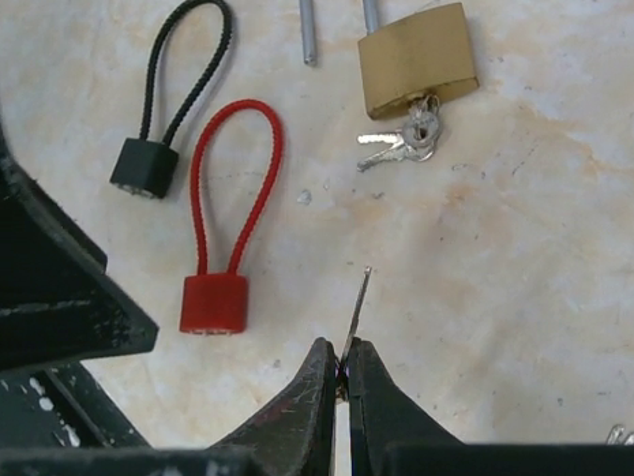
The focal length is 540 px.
The real-world width of the lock at pixel (419, 56) is close to fifty-five millimetres.
